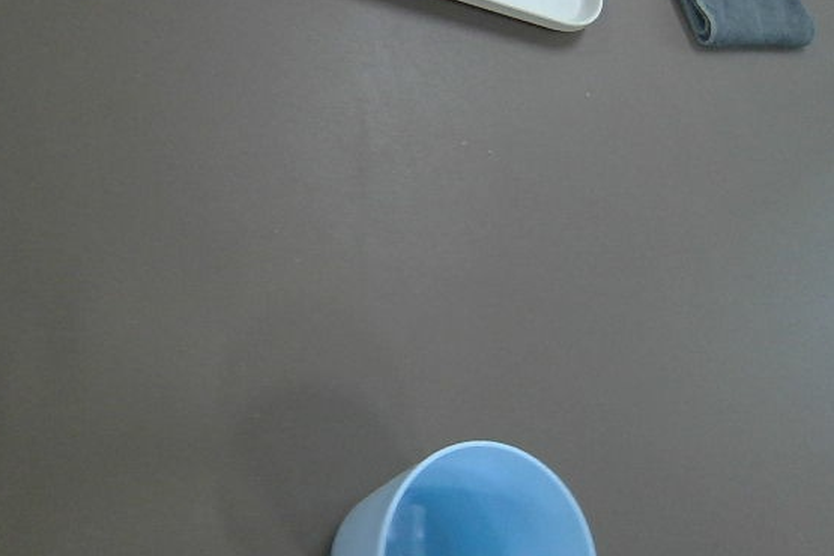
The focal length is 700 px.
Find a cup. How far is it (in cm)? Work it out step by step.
Location: (463, 546)
Endpoints: (335, 534), (591, 534)
Apparent size = 591 - 335 = 256 px
Real size ≈ 9.5 cm
Depth = focal length * real size / apparent size = 700 * 9.5 / 256 = 26.0 cm
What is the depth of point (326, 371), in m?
0.301
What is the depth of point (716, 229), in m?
0.400
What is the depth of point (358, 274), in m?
0.322
